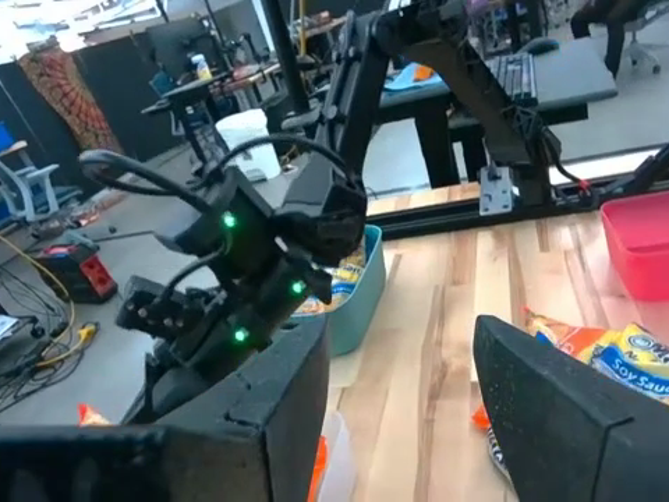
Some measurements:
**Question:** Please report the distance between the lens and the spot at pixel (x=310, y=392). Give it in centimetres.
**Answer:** 8.3 centimetres

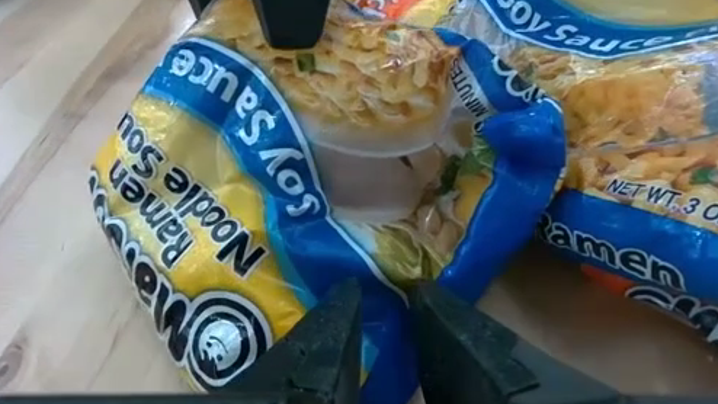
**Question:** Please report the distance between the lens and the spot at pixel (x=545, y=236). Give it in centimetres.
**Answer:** 11.6 centimetres

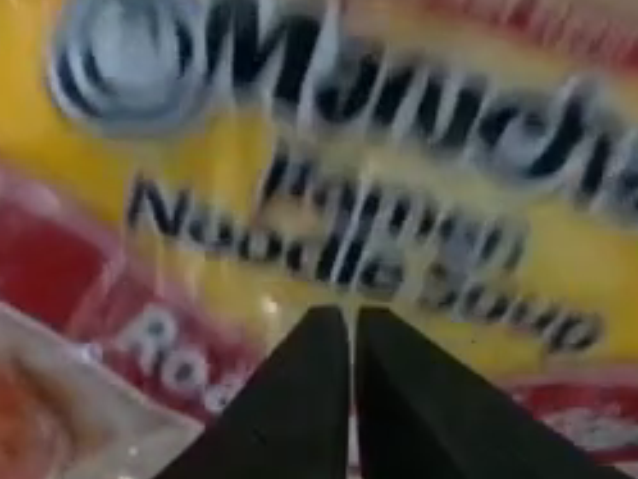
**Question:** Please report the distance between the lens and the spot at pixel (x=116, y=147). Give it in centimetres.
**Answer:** 10.6 centimetres

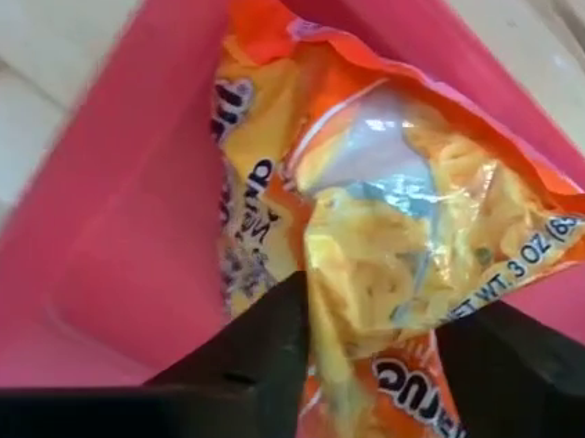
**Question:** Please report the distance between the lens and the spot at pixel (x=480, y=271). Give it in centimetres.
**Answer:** 7.8 centimetres

